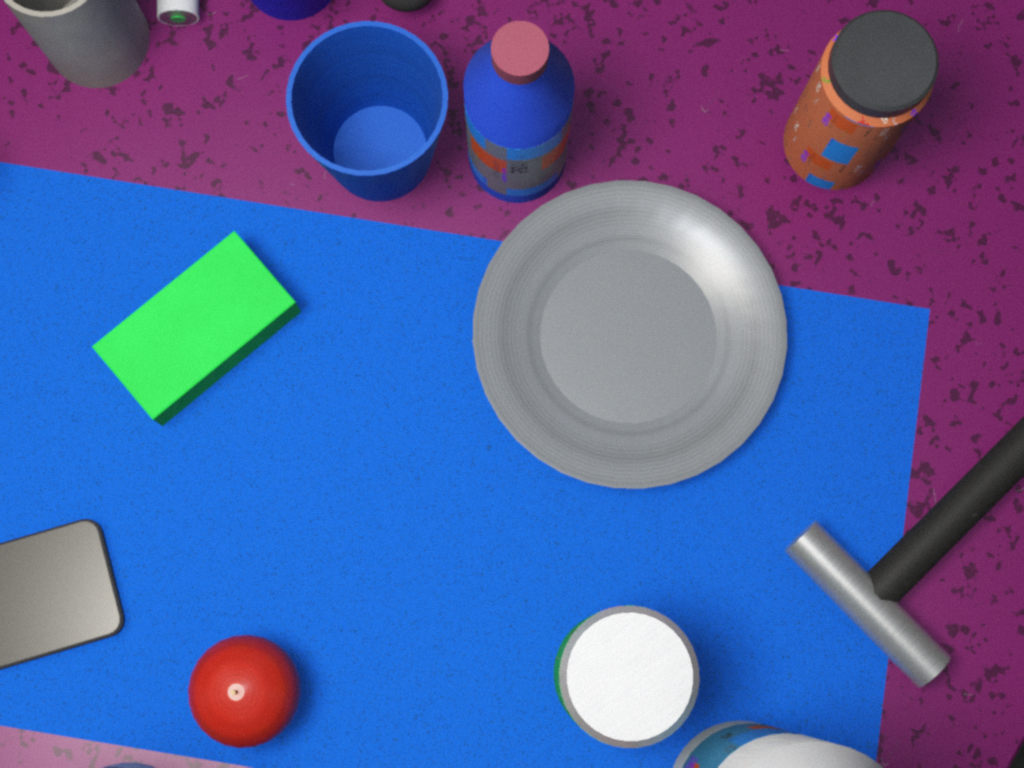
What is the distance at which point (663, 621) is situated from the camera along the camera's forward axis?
2.735ft

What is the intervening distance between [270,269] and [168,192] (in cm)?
8.2

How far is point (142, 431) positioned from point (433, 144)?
25.2 cm

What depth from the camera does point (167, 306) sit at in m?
0.943

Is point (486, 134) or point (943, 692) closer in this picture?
point (486, 134)

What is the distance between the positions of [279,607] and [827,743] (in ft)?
1.211

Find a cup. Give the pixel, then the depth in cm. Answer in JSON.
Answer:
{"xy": [369, 107], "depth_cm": 99.1}

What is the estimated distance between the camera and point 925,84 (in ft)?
2.780

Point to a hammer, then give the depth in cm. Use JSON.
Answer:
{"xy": [910, 560], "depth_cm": 92.3}

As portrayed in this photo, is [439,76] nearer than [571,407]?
Yes

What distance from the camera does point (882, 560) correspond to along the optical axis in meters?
0.931

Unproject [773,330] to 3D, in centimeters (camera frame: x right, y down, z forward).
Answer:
(15.9, -3.2, 95.6)

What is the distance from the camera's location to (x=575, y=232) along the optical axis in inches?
38.21

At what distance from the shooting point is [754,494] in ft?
3.132

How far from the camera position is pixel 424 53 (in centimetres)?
90.1

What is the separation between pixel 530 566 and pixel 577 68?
31.6cm

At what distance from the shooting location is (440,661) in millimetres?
937

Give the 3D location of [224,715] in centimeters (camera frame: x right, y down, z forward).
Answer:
(-16.0, 18.4, 87.6)
